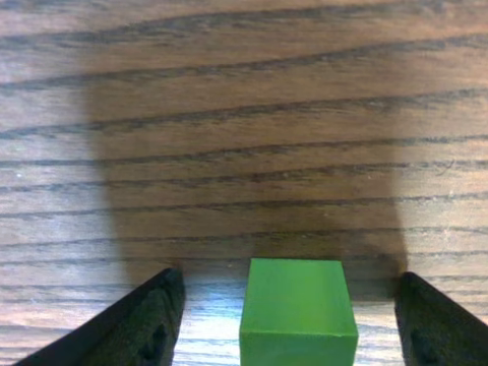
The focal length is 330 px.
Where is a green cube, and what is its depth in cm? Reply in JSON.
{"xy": [299, 311], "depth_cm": 7.4}
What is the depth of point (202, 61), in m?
0.08
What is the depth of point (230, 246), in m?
0.10
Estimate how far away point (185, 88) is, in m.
0.08
